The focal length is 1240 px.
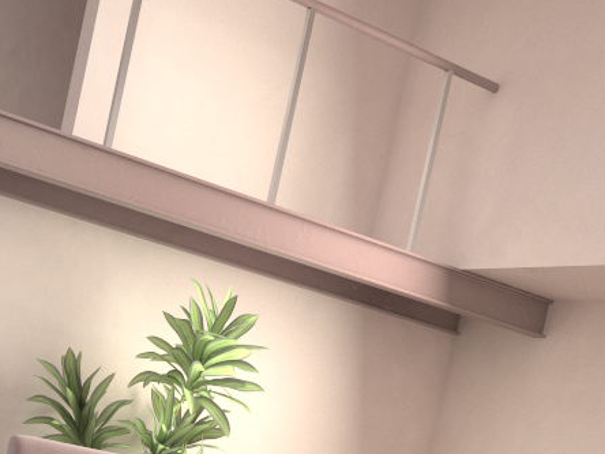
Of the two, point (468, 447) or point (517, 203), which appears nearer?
point (517, 203)

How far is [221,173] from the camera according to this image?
22.2 feet

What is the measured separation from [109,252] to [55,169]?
0.98m

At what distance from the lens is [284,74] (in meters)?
7.02

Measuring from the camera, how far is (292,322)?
22.5 ft

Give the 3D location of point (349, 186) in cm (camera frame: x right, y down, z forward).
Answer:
(26, -21, 724)

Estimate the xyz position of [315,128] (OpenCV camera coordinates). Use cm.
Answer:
(6, -52, 712)

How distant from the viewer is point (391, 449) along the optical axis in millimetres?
7226

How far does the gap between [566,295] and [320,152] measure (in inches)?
61.3

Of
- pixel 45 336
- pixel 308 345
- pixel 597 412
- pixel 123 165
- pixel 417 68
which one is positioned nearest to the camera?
pixel 123 165

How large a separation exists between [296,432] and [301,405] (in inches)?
6.1

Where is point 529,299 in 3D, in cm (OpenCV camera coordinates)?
(123, 40, 689)

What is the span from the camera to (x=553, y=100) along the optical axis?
21.1 ft

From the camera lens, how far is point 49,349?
6.04m

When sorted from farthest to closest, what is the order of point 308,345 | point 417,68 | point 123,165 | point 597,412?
point 417,68
point 308,345
point 597,412
point 123,165

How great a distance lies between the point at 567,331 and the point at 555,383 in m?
0.28

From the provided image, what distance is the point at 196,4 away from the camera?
6.73m

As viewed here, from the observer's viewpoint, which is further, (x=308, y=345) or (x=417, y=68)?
(x=417, y=68)

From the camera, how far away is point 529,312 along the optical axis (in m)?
6.89

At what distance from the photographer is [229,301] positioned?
5.78 meters

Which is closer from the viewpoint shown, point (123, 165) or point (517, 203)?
point (123, 165)

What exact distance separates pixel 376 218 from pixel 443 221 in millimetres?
591

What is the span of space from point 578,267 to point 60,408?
2.50 m
